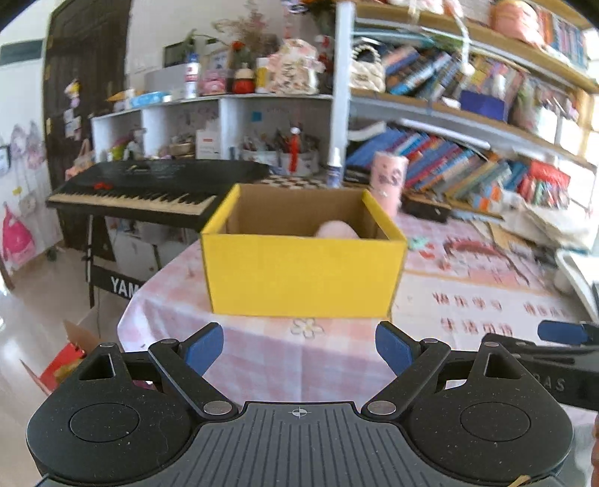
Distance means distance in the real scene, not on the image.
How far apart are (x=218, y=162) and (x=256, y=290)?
680mm

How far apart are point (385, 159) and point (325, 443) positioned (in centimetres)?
67.3

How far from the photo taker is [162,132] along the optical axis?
1.039m

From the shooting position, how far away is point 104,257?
1712 millimetres

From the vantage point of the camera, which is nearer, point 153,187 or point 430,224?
point 430,224

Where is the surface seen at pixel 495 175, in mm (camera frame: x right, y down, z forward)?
(628, -268, 714)

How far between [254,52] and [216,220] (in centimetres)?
79.7

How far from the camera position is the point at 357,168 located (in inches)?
32.36

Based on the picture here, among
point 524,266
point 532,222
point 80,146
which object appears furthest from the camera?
point 80,146

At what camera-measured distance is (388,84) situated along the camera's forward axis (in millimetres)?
676

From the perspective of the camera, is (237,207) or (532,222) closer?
(237,207)

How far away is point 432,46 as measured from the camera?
56.8 cm

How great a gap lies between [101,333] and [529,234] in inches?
69.20

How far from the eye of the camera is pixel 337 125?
2.350ft

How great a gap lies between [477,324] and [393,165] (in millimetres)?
426

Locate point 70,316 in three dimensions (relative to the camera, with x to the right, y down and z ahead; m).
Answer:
(-1.359, 0.345, 1.206)

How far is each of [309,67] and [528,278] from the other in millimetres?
766

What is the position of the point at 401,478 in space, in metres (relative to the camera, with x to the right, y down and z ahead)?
(0.018, 0.038, 0.035)

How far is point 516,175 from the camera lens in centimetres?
69.3

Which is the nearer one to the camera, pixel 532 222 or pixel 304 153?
pixel 532 222

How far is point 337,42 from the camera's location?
1.945 ft

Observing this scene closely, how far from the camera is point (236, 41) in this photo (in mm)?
819

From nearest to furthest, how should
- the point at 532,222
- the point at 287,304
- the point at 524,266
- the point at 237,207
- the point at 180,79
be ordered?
the point at 287,304
the point at 237,207
the point at 524,266
the point at 532,222
the point at 180,79
